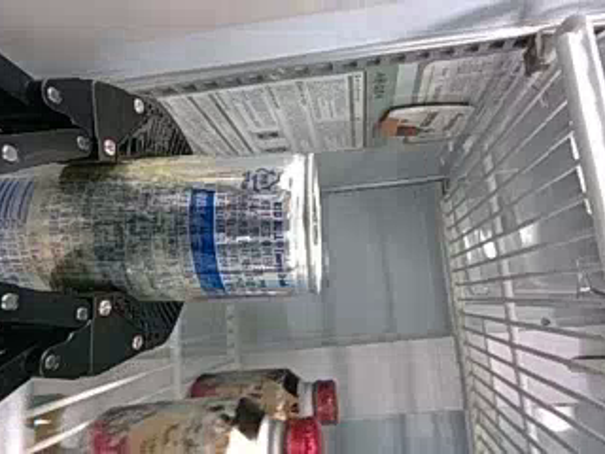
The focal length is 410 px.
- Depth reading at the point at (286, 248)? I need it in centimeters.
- about 14.0 centimetres
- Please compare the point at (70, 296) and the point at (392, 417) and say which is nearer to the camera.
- the point at (70, 296)
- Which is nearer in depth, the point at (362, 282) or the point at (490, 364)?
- the point at (490, 364)
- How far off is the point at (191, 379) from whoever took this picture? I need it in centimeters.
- about 38.8 centimetres
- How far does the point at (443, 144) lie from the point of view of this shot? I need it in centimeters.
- about 38.2 centimetres
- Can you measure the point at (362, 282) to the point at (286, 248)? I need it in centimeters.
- about 39.1 centimetres
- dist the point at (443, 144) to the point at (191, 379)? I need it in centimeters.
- about 32.3 centimetres
